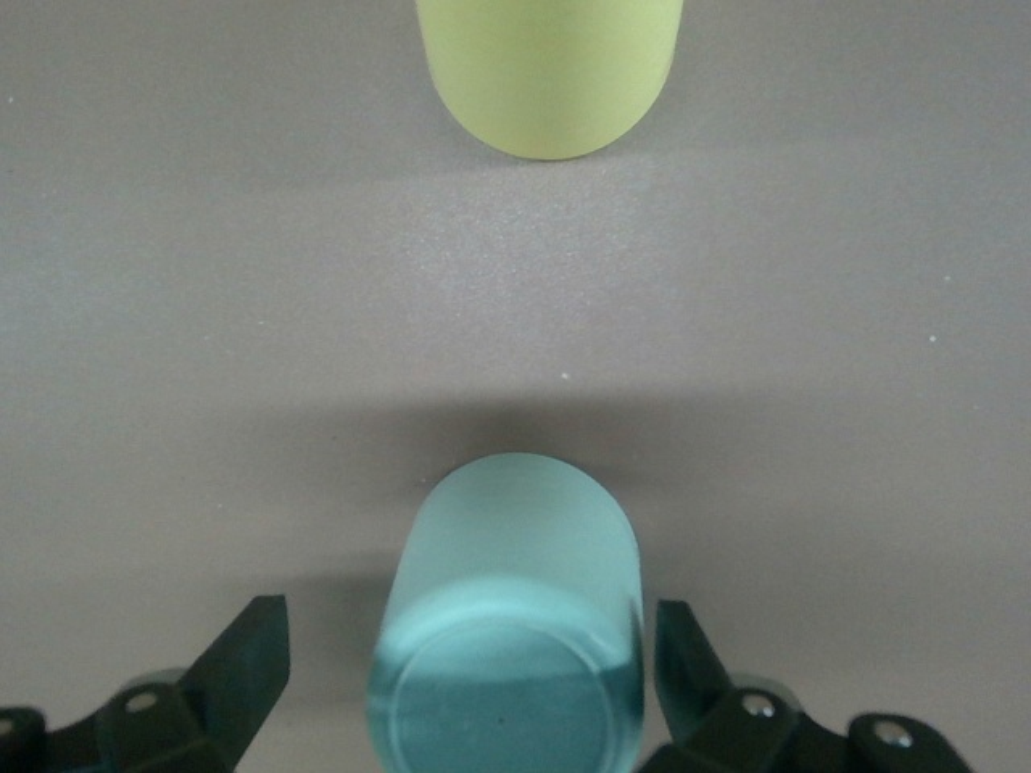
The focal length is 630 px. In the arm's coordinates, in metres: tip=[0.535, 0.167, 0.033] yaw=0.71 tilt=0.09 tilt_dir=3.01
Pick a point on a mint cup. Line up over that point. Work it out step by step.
Mint cup: at (506, 664)
Going straight down, the gripper lands at: (478, 615)
Offset right in the image ≈ 0.011 m
Offset up in the image ≈ 0.009 m (measured parallel to the ground, though from here the point appears below the landing spot)
Image right, in the arm's axes = (cos(yaw), sin(yaw)) = (cos(0.71), sin(0.71)) = (0.758, 0.652)
Image up, in the arm's axes = (-sin(yaw), cos(yaw)) = (-0.652, 0.758)
Move = offset right · image right + offset up · image up = 0.011 · (0.758, 0.652) + 0.009 · (-0.652, 0.758) = (0.002, 0.014) m
Target = tip + move = (0.535, 0.167) + (0.002, 0.014) = (0.537, 0.181) m
Length of the move = √(0.002² + 0.014²) = 0.014 m
Lined up before moving (within 0.02 m)? 0.014 < 0.02, so yes
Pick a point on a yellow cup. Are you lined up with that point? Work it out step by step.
Yellow cup: at (545, 79)
Going straight down, the gripper lands at: (478, 615)
Offset right in the image ≈ 0.019 m
Offset up in the image ≈ 0.133 m
Image right, in the arm's axes = (cos(yaw), sin(yaw)) = (cos(0.71), sin(0.71)) = (0.758, 0.652)
Image up, in the arm's axes = (-sin(yaw), cos(yaw)) = (-0.652, 0.758)
Move = offset right · image right + offset up · image up = 0.019 · (0.758, 0.652) + 0.133 · (-0.652, 0.758) = (-0.072, 0.113) m
Target = tip + move = (0.535, 0.167) + (-0.072, 0.113) = (0.463, 0.280) m
Length of the move = √((-0.072)² + 0.113²) = 0.134 m
Lined up (within 0.02 m)? 0.134 ≥ 0.02, so no
